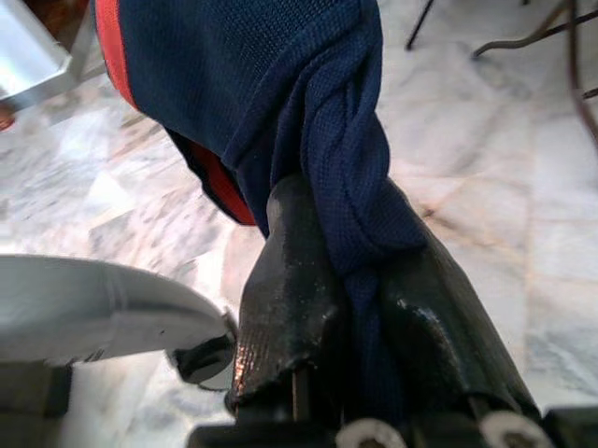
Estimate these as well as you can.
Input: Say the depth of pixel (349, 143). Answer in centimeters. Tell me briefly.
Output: Along the camera's viewing axis, pixel (349, 143) is 6.1 cm out.
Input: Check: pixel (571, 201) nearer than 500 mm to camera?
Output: no
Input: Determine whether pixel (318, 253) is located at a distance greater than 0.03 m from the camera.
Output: yes
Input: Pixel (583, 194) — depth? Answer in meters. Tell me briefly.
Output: Pixel (583, 194) is at a depth of 0.811 m.
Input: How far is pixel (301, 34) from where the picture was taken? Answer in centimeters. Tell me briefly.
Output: The range from the camera to pixel (301, 34) is 6.8 cm.
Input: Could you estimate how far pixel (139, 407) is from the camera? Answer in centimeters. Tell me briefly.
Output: The estimated depth of pixel (139, 407) from the camera is 84.6 cm.
